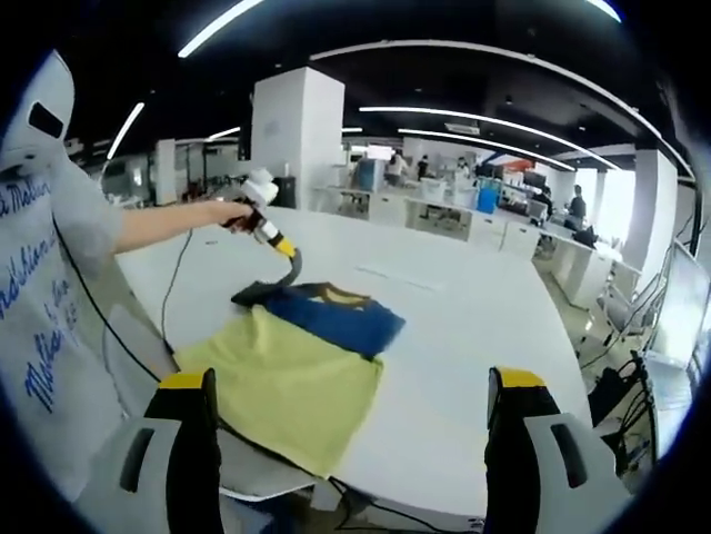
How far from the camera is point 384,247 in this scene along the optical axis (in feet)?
3.138

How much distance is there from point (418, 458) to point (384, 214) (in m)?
2.558

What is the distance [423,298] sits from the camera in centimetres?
61.7

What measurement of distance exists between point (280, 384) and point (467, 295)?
558 mm

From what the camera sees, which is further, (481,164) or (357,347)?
(481,164)

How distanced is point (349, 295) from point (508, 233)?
217.6cm

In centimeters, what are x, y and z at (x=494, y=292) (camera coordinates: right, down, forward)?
(46.4, 7.7, 65.5)

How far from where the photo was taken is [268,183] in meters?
0.440

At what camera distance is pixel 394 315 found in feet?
1.758

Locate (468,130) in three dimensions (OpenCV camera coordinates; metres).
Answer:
(2.994, -3.505, 4.716)

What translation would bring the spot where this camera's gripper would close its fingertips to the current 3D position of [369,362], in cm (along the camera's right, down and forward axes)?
(2.2, 11.4, 27.4)

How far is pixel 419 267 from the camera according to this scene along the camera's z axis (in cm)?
79.7

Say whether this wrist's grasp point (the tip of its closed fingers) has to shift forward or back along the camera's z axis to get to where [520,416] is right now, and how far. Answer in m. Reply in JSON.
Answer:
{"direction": "back", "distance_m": 0.071}

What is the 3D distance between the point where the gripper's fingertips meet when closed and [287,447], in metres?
0.238

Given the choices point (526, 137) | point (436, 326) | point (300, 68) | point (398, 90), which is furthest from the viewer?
point (526, 137)

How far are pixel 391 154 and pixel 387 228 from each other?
171.95 inches

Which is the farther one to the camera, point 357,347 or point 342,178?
point 342,178

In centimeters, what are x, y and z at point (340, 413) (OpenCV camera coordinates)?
(-1.5, 21.6, 30.4)

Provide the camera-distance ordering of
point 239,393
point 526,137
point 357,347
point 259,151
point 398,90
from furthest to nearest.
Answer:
point 526,137
point 398,90
point 259,151
point 357,347
point 239,393

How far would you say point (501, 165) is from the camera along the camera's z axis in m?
4.540

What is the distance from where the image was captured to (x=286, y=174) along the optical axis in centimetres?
291.4

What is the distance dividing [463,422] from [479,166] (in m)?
6.113

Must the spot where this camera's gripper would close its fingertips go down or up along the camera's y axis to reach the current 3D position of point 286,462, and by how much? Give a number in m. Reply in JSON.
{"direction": "down", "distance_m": 0.198}

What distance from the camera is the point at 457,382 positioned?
1.171ft

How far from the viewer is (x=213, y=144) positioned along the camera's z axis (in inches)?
210.39

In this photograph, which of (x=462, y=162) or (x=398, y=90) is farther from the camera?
(x=462, y=162)

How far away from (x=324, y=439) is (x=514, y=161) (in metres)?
6.371
